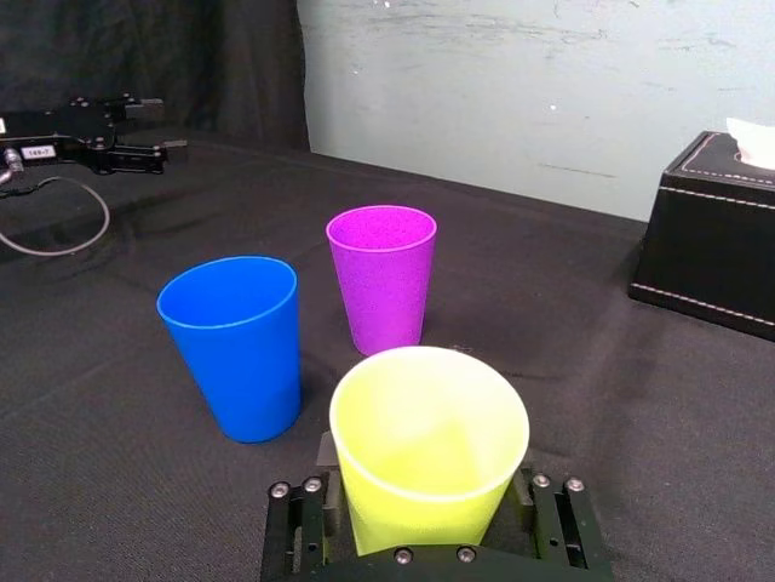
Q: How far apart are the purple cup @ 383,261 and the yellow-green cup @ 431,429 in real space, point to point? [centimeters] Answer in JSON.
A: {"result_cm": 10.2}
Q: How long is the blue cup @ 230,309 physically? [centimeters] Answer in JSON.
A: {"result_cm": 9.3}
Q: Which is more close to camera, the purple cup @ 383,261 or the black tissue box? Answer in JSON.
A: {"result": "purple cup"}
Q: Not the length, the width: how wide is the blue cup @ 230,309? [centimeters] Answer in JSON.
A: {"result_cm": 5.3}
